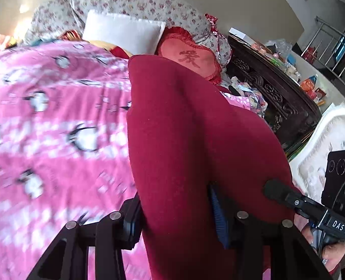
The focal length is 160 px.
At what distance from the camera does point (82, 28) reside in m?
0.53

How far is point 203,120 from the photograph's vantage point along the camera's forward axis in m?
0.14

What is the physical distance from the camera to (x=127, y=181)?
22.1 cm

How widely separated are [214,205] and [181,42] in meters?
0.89

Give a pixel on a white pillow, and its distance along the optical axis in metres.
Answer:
(124, 32), 0.568 metres

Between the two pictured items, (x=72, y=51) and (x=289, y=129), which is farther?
(x=289, y=129)

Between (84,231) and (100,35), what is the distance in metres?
0.76

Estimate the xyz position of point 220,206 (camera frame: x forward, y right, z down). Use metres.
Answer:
(0.082, 0.028, 0.039)

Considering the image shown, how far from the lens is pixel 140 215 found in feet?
0.28

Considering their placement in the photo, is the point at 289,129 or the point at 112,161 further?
the point at 289,129

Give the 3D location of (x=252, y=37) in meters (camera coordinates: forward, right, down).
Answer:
(1.188, 0.811, -1.075)

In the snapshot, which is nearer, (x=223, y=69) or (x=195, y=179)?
(x=195, y=179)

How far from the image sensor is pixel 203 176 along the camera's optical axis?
0.352ft

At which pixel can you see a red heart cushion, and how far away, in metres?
[189,55], 0.757 metres

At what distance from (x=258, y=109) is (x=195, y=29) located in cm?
61.6

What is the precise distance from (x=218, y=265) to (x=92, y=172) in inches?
7.95

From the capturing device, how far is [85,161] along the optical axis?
0.687 feet

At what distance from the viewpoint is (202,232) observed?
8.3 centimetres

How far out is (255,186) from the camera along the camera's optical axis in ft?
0.40

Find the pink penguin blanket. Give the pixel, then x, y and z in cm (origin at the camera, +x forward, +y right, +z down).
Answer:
(53, 131), at (19.5, -19.1, -1.5)

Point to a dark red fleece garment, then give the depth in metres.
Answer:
(179,131), 0.113 metres
